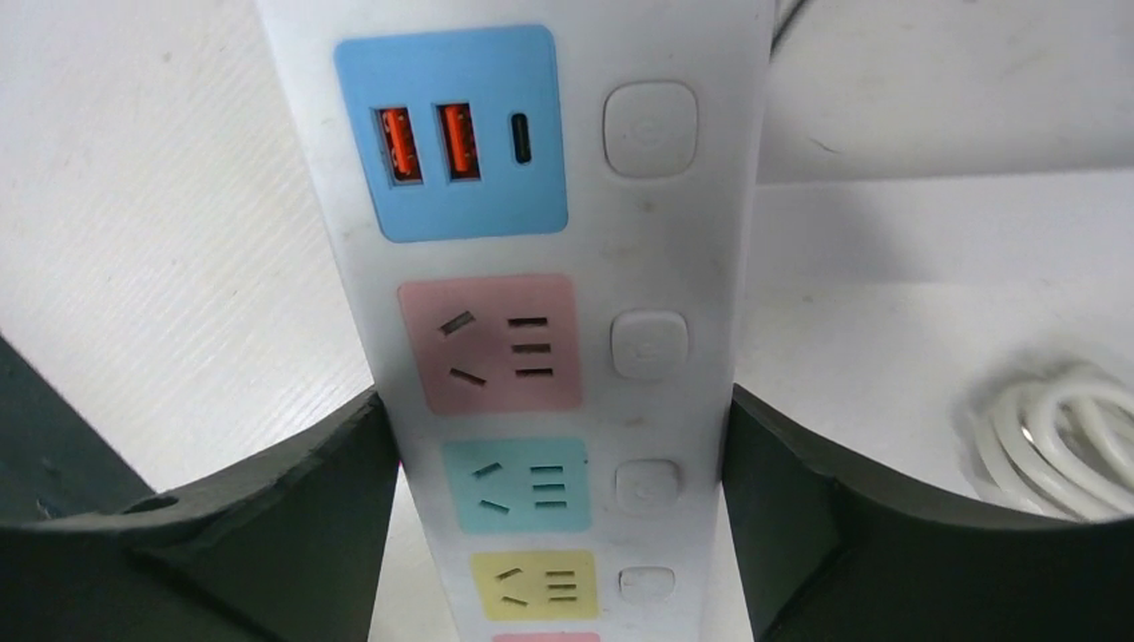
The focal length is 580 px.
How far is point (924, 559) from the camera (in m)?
0.061
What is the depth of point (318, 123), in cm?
9.3
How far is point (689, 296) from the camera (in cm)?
10.9
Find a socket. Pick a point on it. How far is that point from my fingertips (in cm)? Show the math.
Where the fingertips would meet: at (563, 395), depth ≈ 14.9 cm
Socket: at (490, 327), depth ≈ 11.3 cm
Forward = object depth - fingertip depth = 11.3 - 14.9 = -3.6 cm
Right of the fingertips ≈ -1.4 cm
Down from the fingertips ≈ -1.8 cm
Distance = sqrt(forward^2 + right^2 + down^2) = sqrt((-3.6)^2 + (-1.4)^2 + (-1.8)^2) = 4.3 cm
